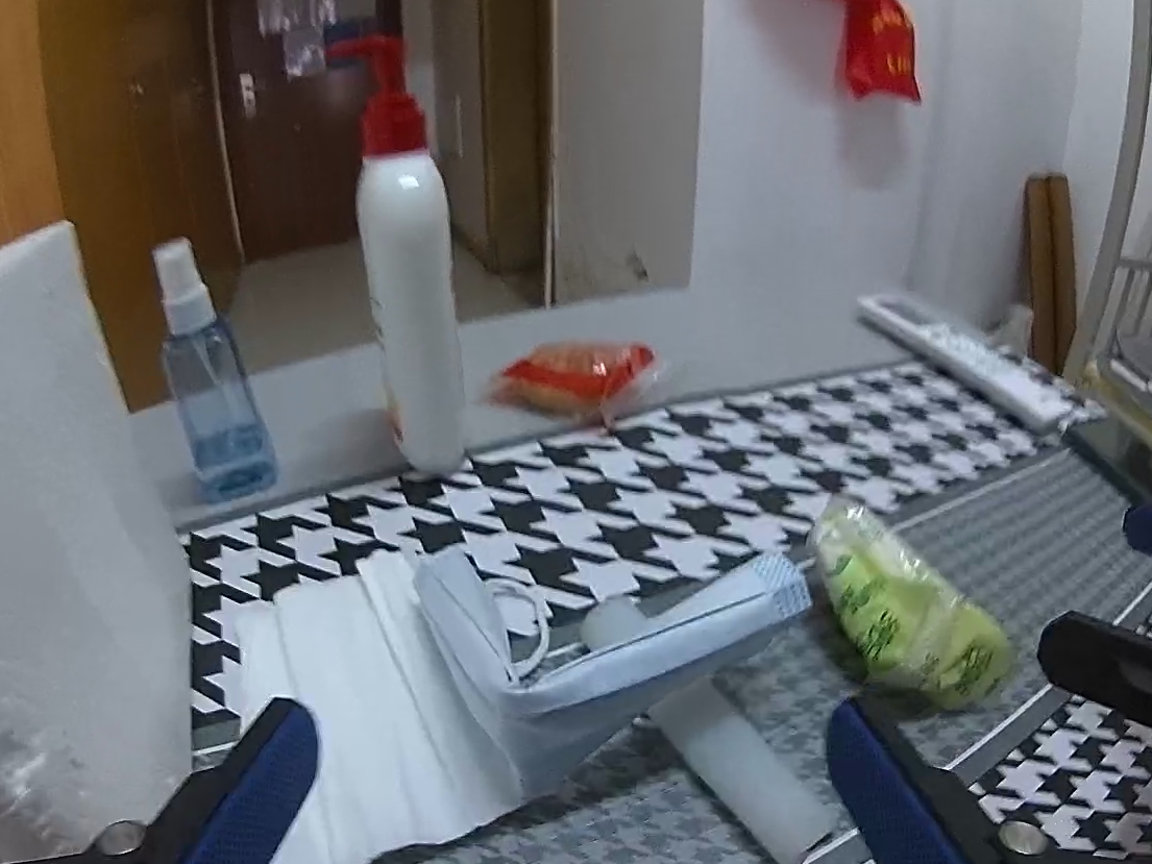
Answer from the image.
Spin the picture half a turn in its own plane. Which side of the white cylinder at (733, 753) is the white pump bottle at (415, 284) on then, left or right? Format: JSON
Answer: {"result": "right"}
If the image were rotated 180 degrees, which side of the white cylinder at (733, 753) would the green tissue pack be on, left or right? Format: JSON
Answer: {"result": "left"}
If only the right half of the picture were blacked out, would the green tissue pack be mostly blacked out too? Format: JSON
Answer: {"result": "yes"}
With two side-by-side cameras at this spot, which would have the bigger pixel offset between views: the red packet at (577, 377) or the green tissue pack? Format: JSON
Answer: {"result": "the green tissue pack"}
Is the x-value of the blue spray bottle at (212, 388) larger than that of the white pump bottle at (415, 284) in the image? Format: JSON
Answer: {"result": "no"}
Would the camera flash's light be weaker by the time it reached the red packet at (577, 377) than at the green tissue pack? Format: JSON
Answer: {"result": "yes"}
